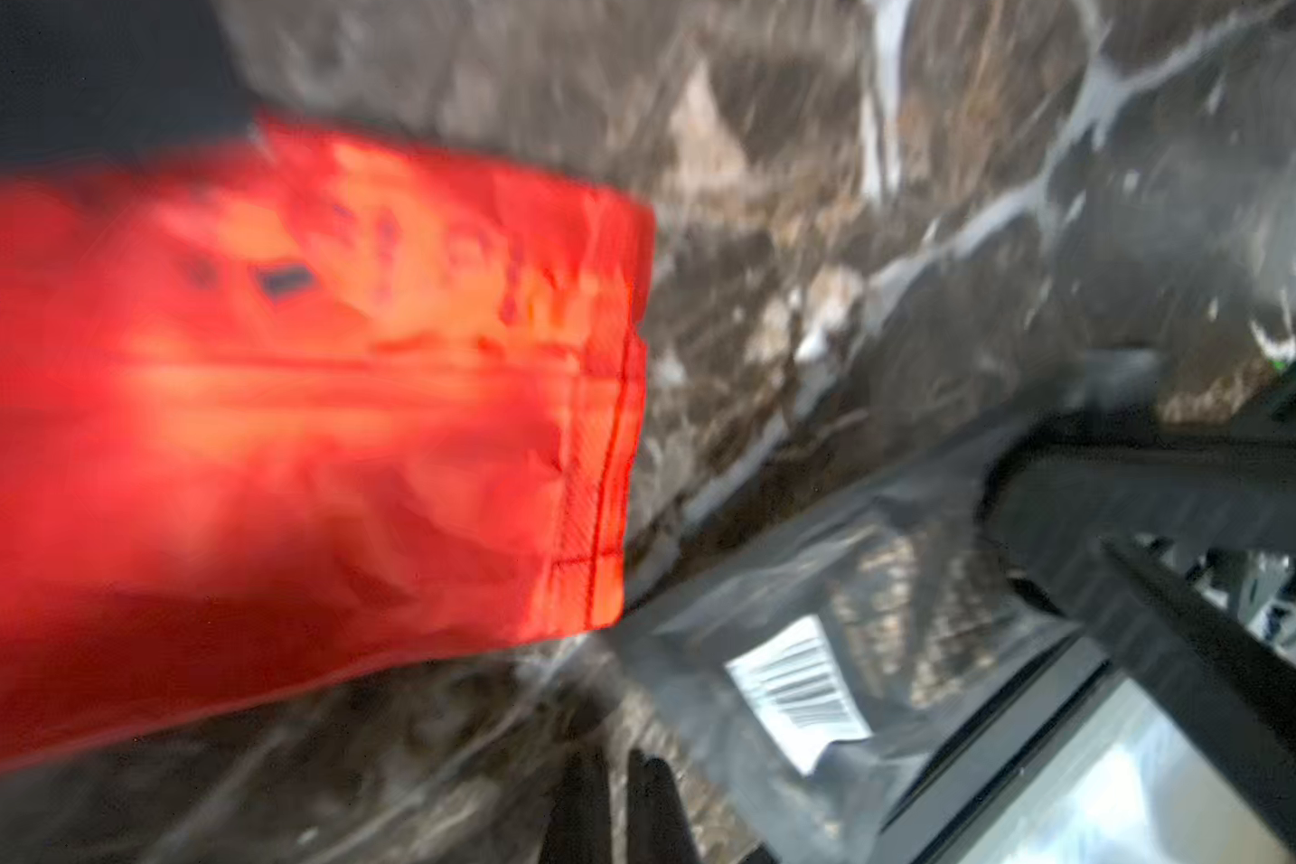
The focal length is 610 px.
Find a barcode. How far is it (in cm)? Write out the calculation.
Pixel: (787, 676)
Edges: (760, 722), (840, 675)
Size in the image = √((840 - 760)² + (722 - 675)²) = 93 px
True size ≈ 1.8 cm
Depth = focal length × true size / size in the image = 610 × 1.8 / 93 = 11.8 cm
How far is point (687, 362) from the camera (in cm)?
9.1
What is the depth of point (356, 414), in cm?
6.2
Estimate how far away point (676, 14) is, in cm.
7.8
